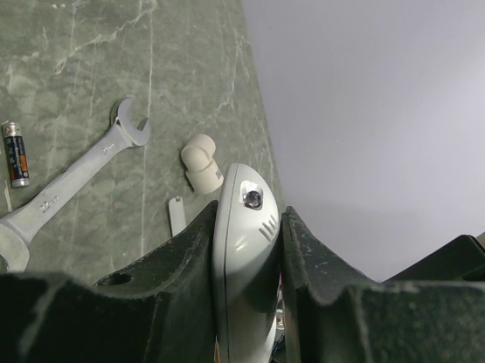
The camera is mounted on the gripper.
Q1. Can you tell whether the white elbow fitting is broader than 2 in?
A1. No.

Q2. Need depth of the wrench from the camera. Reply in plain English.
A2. As far as I can tell, the wrench is 8.7 in from the camera.

